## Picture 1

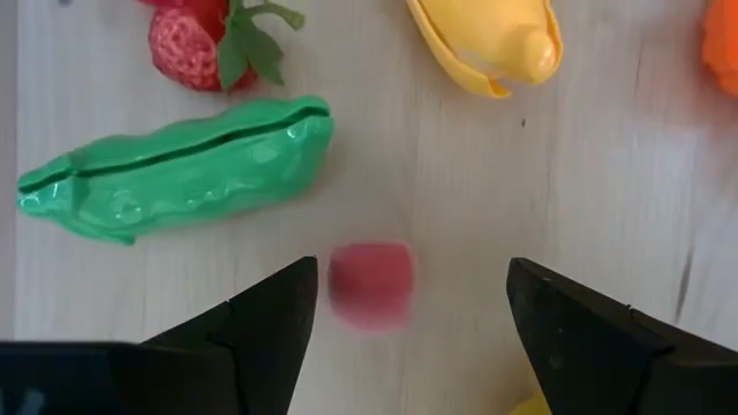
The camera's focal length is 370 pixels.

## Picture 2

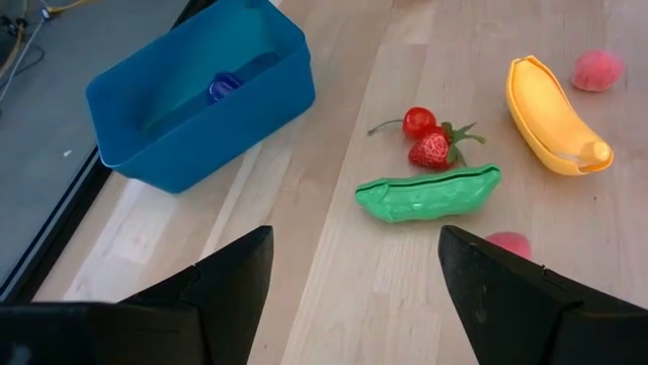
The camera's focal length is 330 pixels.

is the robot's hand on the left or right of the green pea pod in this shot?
left
